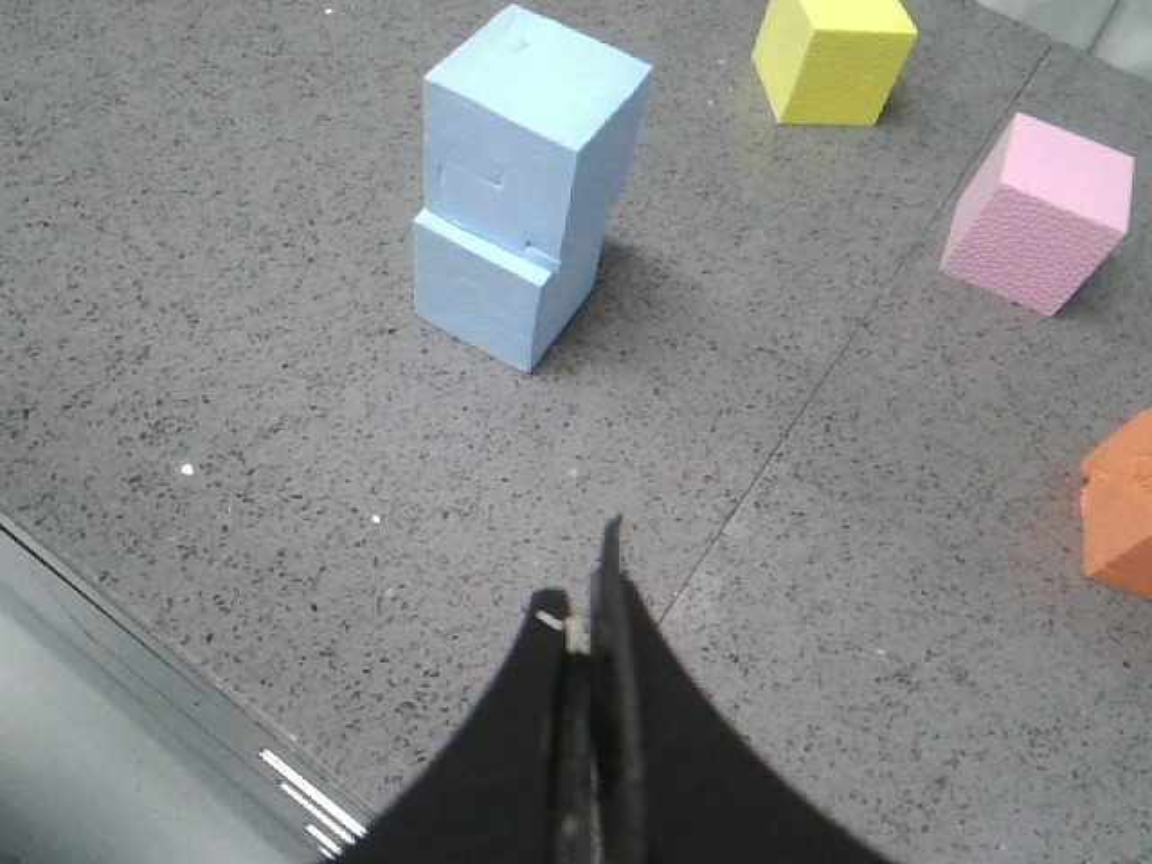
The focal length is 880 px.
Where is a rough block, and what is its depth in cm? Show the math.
Pixel: (1118, 468)
Endpoints: (1116, 432), (1116, 585)
Span in the image = 585 − 432 = 153 px
Real span ≈ 6.5 cm
Depth = focal length × real span / span in the image = 880 × 6.5 / 153 = 37.4 cm
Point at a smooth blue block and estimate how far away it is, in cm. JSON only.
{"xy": [533, 107], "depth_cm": 30.3}
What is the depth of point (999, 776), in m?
0.31
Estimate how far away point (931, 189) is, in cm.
49.5
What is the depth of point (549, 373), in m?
0.39
